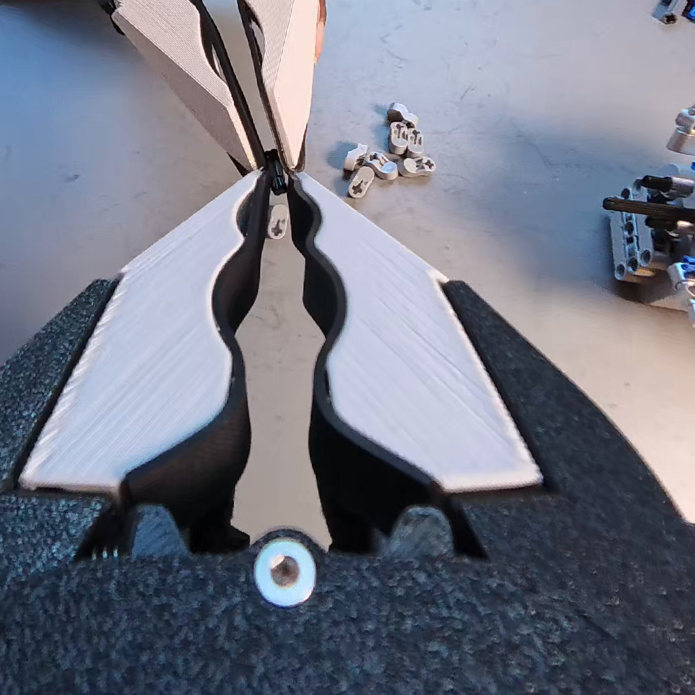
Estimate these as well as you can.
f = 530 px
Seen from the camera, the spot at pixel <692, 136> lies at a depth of 7.9 inches.
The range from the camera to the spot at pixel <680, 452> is 9.1 inches.
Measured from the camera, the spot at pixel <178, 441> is 2.7 inches away.
